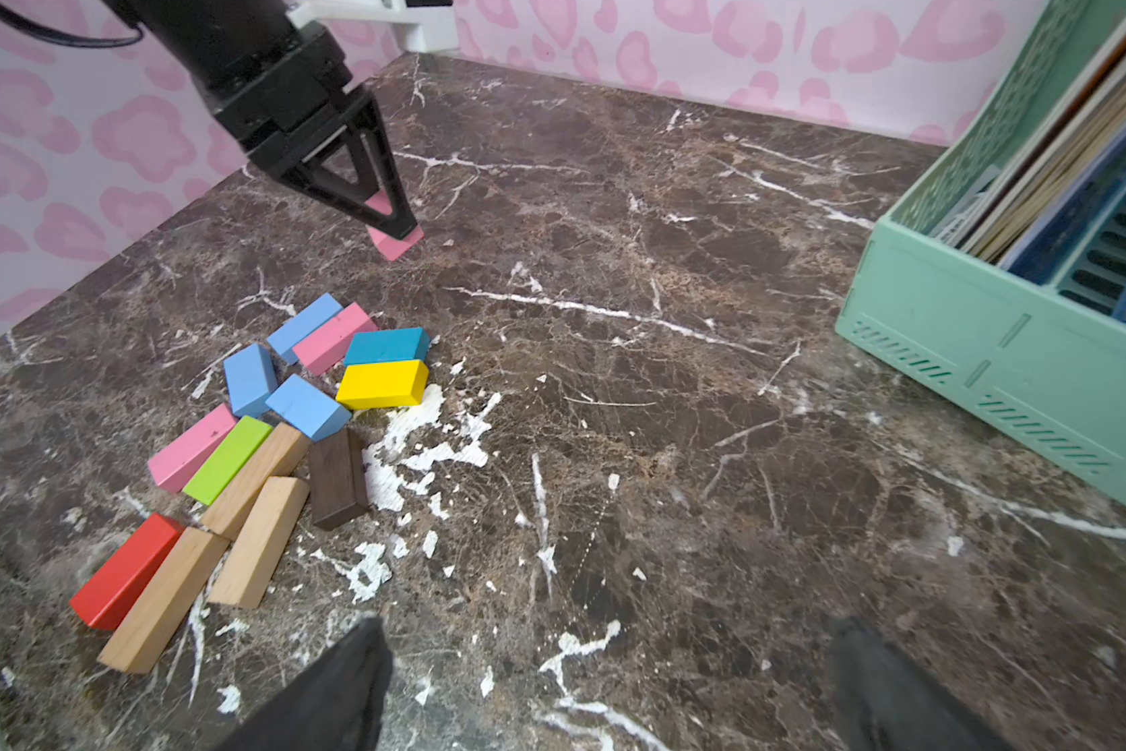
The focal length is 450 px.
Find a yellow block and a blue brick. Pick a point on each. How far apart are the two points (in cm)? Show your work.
Yellow block: pixel (386, 382), depth ≈ 34.0 cm
Blue brick: pixel (251, 377), depth ≈ 36.2 cm
Offset in the image plane ≈ 11.9 cm
Depth offset = 36.2 − 34.0 = 2.2 cm
Distance = √(offset in the image plane² + depth offset²) = √(11.9² + 2.2²) = 12.1 cm
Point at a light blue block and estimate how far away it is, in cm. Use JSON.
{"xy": [323, 309], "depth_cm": 39.4}
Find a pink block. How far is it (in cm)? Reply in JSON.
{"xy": [184, 456], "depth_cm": 33.0}
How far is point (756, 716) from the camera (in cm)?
21.8
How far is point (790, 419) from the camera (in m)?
0.295
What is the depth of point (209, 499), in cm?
30.8
